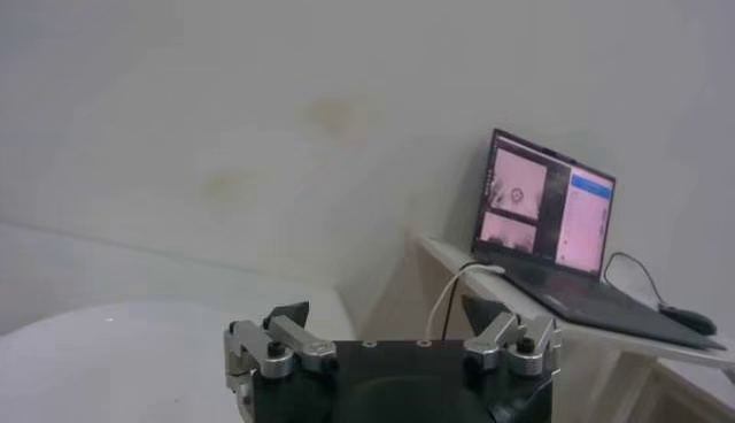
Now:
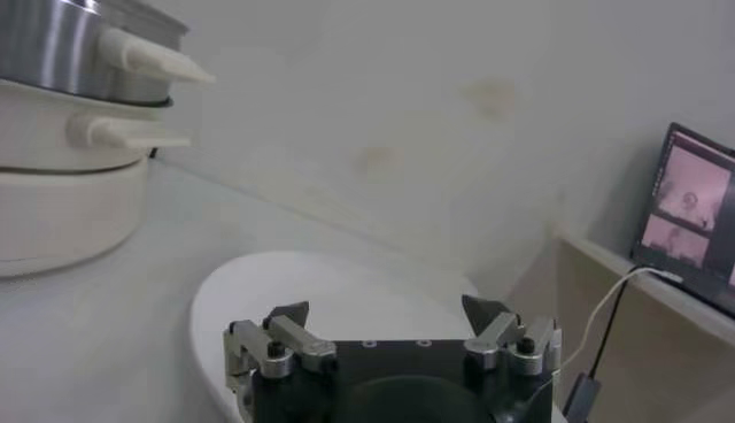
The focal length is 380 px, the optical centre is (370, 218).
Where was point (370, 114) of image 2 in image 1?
[210, 141]
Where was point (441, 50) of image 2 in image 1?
[275, 73]
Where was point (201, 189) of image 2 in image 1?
[14, 240]
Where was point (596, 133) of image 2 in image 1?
[435, 142]
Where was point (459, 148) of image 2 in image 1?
[308, 167]
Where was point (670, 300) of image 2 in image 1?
[485, 293]
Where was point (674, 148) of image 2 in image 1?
[499, 151]
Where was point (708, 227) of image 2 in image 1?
[533, 216]
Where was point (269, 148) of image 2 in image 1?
[101, 186]
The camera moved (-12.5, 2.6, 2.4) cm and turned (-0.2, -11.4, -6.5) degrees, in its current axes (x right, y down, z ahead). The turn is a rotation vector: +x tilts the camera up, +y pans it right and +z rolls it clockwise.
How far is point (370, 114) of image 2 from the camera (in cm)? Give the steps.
Same point in image 1: (210, 141)
Lens distortion: small
With the camera's turn undone = (210, 141) rotated by (0.2, 11.4, 6.5) degrees = (302, 132)
Disparity in x = 302 − 370 = -68 px
Pixels from centre = 302 − 370 = -68 px
Depth = (focal length × move right − pixels from centre × move ahead) / disparity = (380 × (-12.5) − (-68) × 2.4) / (-68) = (-4750 − (-163.2)) / (-68) = -4586.8 / (-68) = 67.5 cm
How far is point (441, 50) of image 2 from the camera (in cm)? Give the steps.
Same point in image 1: (275, 73)
Lens distortion: small
With the camera's turn undone = (275, 73) rotated by (0.2, 11.4, 6.5) degrees = (369, 70)
Disparity in x = 369 − 441 = -72 px
Pixels from centre = 369 − 370 = -1 px
Depth = (focal length × move right − pixels from centre × move ahead) / disparity = (380 × (-12.5) − (-1) × 2.4) / (-72) = (-4750 − (-2.4)) / (-72) = -4747.6 / (-72) = 65.9 cm
